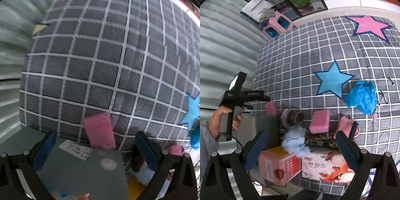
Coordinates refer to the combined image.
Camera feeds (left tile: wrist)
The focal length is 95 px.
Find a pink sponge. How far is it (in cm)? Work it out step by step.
Pixel: (99, 130)
Edge pixels: (87, 135), (112, 129)
Span in the image = sqrt((112 - 87)^2 + (135 - 129)^2) = 26 px
Physical span ≈ 4.9 cm
Distance = focal length * physical span / span in the image = 95 * 4.9 / 26 = 17.9 cm
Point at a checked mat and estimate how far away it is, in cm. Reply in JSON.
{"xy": [98, 69], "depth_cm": 15.6}
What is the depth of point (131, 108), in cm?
16.9
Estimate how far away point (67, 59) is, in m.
0.15
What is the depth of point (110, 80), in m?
0.16
